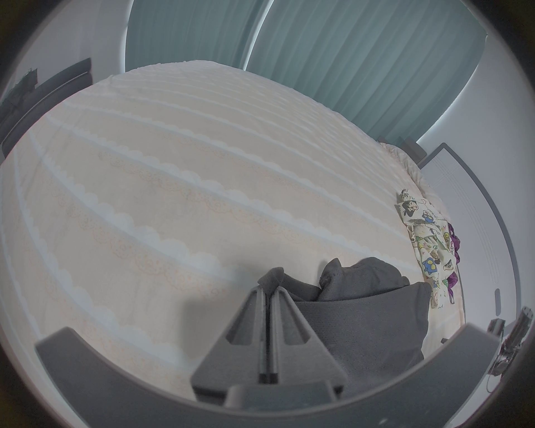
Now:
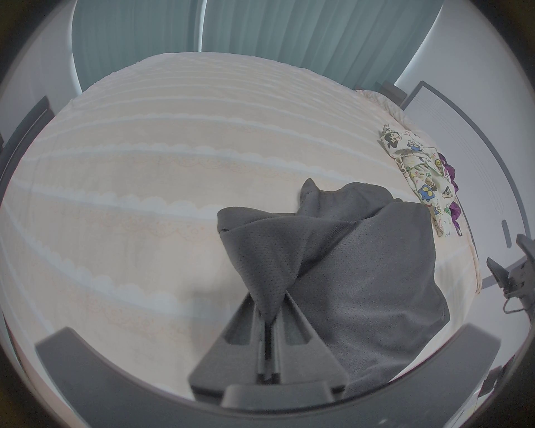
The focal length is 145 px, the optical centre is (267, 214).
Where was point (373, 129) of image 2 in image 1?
[392, 192]
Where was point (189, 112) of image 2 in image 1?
[227, 142]
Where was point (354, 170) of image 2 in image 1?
[371, 241]
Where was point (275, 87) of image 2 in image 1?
[311, 132]
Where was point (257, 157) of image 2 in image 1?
[288, 217]
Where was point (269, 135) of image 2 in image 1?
[302, 191]
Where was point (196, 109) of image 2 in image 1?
[234, 140]
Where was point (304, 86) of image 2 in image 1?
[336, 135]
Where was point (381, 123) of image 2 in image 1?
[400, 184]
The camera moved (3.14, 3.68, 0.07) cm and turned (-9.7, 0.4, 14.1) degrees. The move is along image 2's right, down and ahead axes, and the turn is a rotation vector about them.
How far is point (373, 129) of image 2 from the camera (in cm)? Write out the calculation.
Match in image 1: (392, 192)
Lens distortion: too large to triangulate
Depth by eye ≈ 35.8 cm
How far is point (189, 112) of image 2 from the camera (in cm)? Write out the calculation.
Match in image 1: (227, 142)
Lens distortion: too large to triangulate
Depth by eye ≈ 18.1 cm
